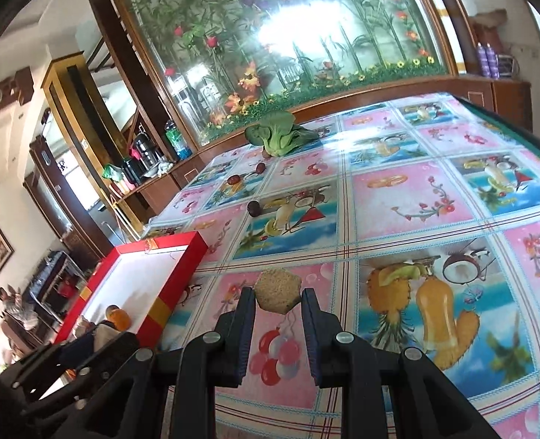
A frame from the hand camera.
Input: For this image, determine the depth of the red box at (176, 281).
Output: About 0.247 m.
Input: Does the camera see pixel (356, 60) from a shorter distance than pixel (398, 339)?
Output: No.
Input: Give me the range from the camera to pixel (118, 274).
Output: About 0.359 m.
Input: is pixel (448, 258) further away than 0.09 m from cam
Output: Yes.
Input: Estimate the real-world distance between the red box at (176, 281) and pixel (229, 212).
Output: About 0.156 m.
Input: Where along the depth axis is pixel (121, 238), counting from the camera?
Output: About 3.392 m.
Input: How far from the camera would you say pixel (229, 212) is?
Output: About 0.372 m.
